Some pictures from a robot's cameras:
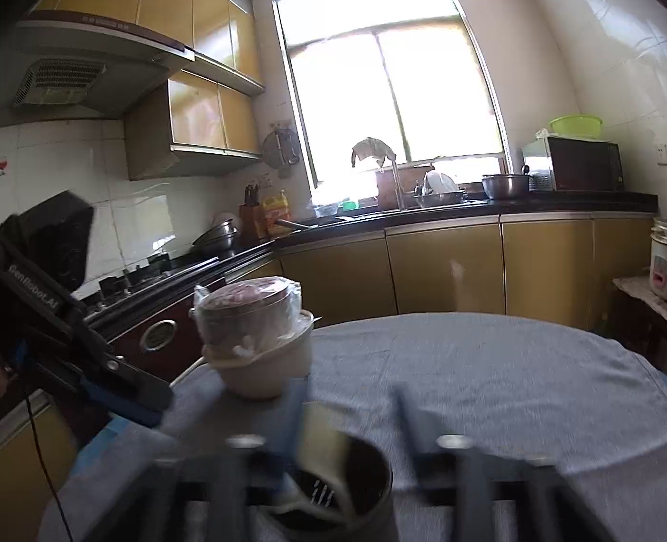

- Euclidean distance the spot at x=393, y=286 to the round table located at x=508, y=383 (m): 0.757
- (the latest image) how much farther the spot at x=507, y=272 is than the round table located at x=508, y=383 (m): 0.621
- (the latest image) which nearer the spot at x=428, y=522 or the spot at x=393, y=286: spot at x=428, y=522
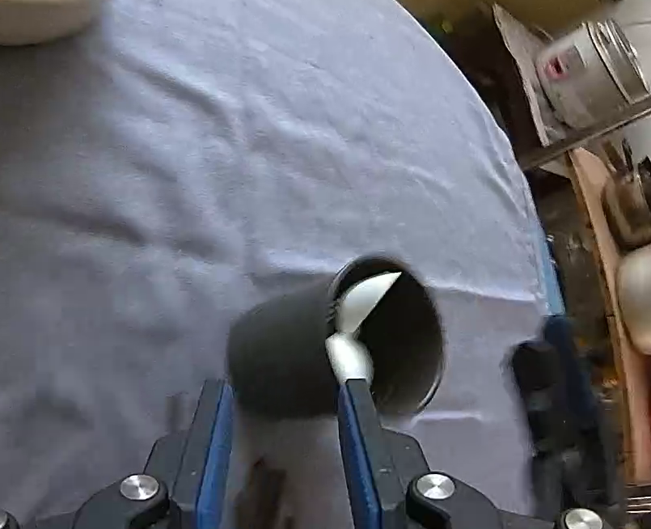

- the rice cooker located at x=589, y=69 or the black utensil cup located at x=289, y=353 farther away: rice cooker
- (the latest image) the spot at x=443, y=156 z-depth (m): 0.485
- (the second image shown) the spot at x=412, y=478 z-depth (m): 0.084
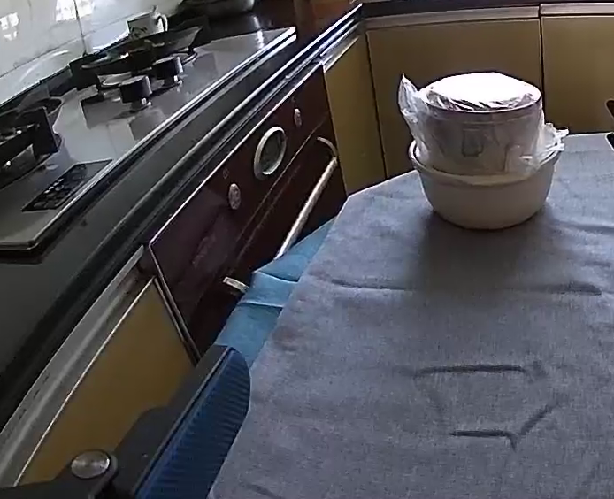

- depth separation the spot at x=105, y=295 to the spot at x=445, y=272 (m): 0.125
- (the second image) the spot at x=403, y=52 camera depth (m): 0.500
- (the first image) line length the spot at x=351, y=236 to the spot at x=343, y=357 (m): 0.638
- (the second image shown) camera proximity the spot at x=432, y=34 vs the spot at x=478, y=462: spot at x=478, y=462
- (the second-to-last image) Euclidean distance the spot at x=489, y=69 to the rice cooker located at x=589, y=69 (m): 0.307
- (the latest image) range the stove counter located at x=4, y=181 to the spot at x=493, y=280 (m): 0.562
